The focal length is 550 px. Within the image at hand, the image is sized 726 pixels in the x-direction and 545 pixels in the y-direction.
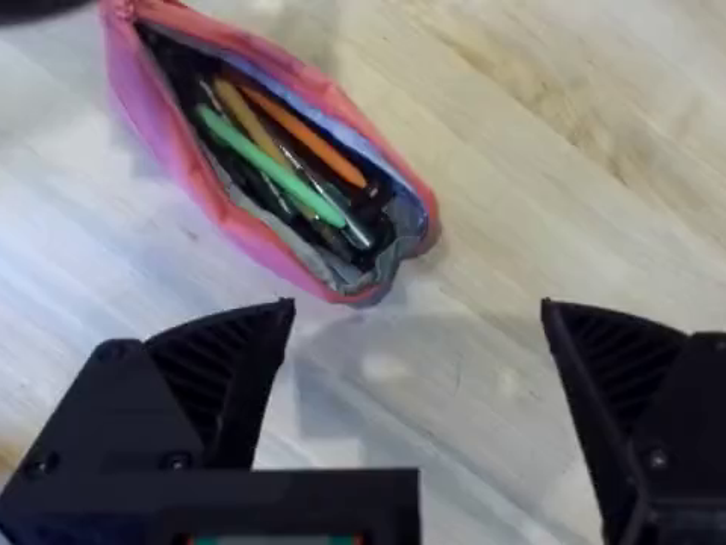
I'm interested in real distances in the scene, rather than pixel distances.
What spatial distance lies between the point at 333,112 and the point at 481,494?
266 millimetres

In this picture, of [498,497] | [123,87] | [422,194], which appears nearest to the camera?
[422,194]

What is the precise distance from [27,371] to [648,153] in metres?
0.446

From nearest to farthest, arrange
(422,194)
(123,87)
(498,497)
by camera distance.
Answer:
(422,194), (123,87), (498,497)

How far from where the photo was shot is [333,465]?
0.375m

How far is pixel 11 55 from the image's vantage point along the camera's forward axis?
0.388 meters

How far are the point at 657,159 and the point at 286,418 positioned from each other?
0.317 meters

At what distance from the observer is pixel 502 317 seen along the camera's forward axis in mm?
377

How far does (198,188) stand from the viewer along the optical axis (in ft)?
0.994

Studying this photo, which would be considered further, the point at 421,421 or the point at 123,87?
the point at 421,421

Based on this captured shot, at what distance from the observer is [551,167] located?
38.1 cm

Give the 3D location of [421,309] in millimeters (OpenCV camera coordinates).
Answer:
(40, 25, 378)

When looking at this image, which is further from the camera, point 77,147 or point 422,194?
point 77,147

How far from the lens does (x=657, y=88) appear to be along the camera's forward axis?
0.383m

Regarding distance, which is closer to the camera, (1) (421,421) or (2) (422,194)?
(2) (422,194)

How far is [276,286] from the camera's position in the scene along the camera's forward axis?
0.379 metres

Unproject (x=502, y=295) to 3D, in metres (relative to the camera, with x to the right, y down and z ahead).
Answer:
(0.097, 0.016, 0.378)

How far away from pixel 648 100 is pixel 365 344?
0.268 metres

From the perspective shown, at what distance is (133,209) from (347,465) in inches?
8.75

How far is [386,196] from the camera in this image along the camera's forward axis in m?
0.353

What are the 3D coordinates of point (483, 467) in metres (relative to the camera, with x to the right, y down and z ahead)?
(0.082, 0.133, 0.374)

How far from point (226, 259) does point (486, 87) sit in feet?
0.710

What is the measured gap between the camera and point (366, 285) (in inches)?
12.80
